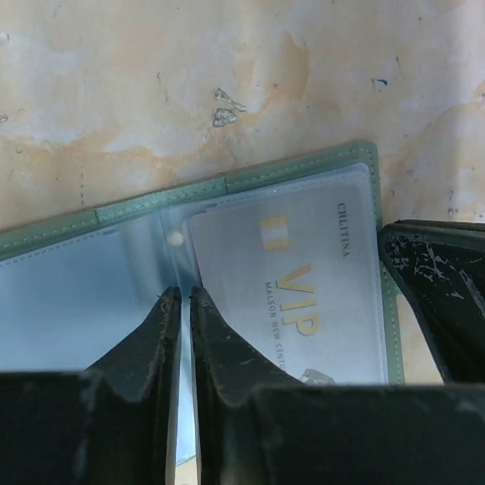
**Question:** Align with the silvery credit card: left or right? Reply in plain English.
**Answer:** Going by the photo, right.

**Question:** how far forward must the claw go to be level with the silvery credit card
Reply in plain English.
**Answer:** The silvery credit card is 2cm ahead.

